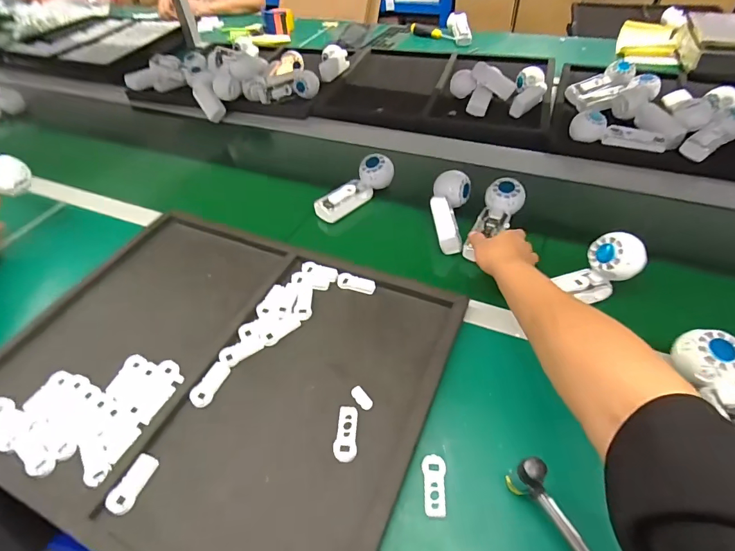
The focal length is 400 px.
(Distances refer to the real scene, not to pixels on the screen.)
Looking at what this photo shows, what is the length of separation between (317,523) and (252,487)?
0.077 m

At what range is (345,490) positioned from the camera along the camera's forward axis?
0.402m

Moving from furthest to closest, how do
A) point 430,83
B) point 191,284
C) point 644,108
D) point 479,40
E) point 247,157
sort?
point 479,40 > point 247,157 > point 430,83 > point 644,108 > point 191,284

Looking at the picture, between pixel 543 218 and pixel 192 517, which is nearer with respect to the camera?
pixel 192 517

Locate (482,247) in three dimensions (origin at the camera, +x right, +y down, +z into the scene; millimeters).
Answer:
(163, -40, 566)

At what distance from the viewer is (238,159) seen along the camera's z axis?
118.3 centimetres

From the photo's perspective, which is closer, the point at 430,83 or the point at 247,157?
the point at 430,83

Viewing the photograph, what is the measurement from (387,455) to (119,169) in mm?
794

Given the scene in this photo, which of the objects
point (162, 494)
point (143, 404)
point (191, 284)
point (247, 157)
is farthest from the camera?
point (247, 157)

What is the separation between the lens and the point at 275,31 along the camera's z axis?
1324 mm

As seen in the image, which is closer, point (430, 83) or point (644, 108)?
point (644, 108)

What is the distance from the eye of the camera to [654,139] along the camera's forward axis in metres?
0.752

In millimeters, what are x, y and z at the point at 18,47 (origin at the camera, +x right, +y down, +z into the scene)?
(-1097, -715, 1248)

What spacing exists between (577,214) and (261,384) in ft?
2.010

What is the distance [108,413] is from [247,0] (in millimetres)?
1579

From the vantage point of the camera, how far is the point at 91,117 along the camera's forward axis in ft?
3.575

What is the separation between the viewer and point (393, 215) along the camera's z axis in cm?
70.6

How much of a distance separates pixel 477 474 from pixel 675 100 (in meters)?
0.889

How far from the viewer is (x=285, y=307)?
0.561 m

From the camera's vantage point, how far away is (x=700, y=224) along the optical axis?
0.707 metres

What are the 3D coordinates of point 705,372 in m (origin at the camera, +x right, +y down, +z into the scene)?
(0.363, 0.104, 0.428)

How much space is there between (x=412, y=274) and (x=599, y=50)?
0.937 metres

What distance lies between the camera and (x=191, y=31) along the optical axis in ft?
4.266
